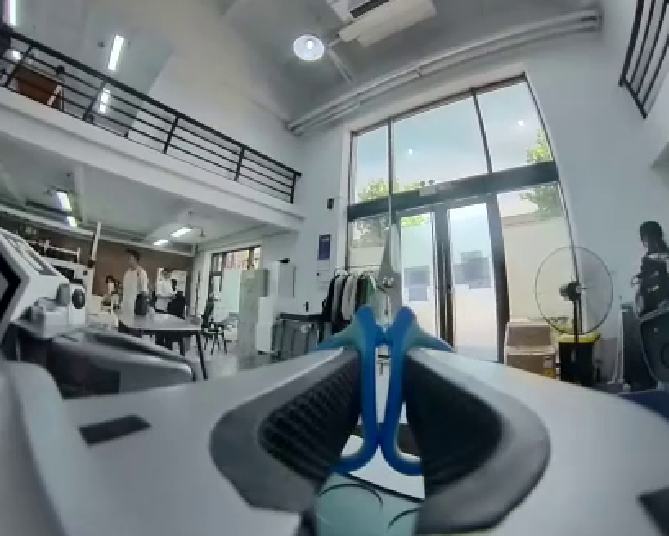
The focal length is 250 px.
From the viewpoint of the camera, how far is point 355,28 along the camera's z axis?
2.950 meters

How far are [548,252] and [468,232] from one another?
1184 mm

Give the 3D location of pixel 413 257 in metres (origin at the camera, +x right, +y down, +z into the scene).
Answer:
(1.273, -0.155, 3.873)

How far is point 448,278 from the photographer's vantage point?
3.450m

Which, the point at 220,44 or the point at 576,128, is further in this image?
the point at 220,44

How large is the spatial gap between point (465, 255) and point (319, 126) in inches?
174.64

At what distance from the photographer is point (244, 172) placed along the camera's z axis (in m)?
4.503

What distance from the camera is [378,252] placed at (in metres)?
4.317

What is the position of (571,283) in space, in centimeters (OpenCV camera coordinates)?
(210.5, 23.3, 162.0)

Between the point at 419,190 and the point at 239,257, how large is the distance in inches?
203.40

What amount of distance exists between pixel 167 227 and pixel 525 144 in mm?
7283

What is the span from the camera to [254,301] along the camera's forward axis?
5175 mm

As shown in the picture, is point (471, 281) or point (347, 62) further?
point (347, 62)

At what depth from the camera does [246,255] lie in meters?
6.679

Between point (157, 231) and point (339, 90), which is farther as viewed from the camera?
point (157, 231)

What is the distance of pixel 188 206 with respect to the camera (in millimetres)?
4463

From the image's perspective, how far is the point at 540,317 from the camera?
8.315ft
